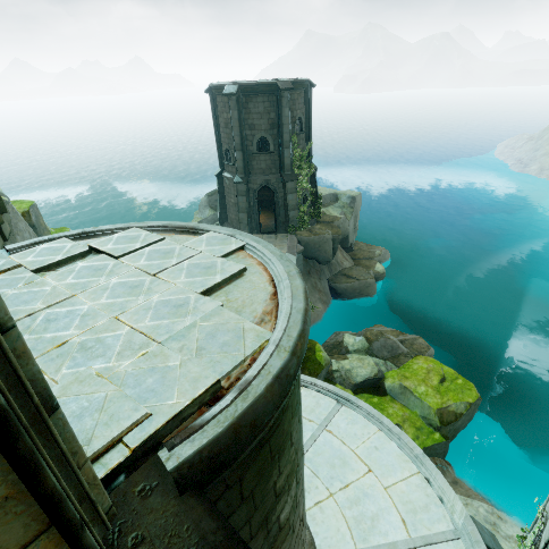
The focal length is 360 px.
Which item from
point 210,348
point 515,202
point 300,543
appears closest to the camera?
point 210,348

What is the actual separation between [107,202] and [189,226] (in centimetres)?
8333

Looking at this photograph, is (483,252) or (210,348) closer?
(210,348)

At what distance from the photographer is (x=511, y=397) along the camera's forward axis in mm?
26382

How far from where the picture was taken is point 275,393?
125 inches

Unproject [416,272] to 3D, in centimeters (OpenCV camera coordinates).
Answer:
(1731, -16, 4346)

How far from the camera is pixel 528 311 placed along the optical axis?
111 ft

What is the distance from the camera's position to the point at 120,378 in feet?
10.8

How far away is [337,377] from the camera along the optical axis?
16.5 m

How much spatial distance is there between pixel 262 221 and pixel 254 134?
289 inches

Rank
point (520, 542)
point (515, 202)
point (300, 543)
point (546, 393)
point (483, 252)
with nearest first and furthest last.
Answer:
1. point (300, 543)
2. point (520, 542)
3. point (546, 393)
4. point (483, 252)
5. point (515, 202)

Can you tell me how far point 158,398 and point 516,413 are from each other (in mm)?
30302

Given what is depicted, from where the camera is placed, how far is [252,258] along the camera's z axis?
5662 mm

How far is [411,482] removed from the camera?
10.1 metres

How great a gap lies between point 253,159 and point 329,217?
7.86 meters

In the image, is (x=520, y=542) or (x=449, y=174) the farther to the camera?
(x=449, y=174)

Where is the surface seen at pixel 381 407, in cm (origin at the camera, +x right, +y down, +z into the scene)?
(476, 591, 1562)

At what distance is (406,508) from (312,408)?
4.26m

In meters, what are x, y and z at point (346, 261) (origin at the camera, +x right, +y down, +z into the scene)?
(6.12, -1.06, 30.55)

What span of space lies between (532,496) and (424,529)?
9.78m

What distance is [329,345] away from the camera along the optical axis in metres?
21.0

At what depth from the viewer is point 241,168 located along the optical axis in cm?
2556

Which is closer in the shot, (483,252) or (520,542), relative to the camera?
(520,542)
